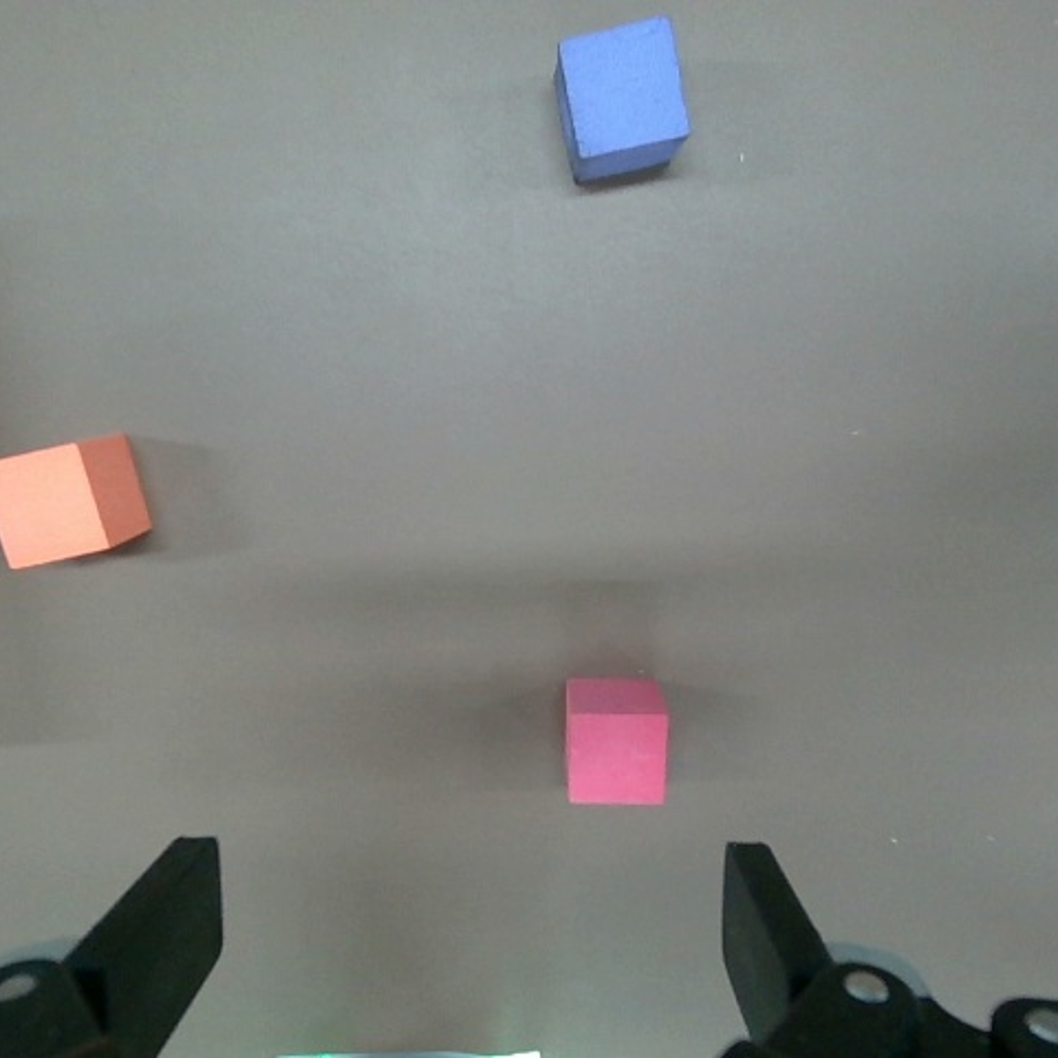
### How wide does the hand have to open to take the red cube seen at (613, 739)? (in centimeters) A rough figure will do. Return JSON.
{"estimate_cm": 6}

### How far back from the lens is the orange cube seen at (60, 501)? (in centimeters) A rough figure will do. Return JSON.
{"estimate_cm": 48}

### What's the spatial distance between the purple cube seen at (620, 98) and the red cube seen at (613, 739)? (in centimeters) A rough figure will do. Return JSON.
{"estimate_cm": 35}

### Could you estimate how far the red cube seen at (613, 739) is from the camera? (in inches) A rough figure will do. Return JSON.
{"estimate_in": 20}

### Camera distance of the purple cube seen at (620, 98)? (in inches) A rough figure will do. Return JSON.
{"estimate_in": 17}

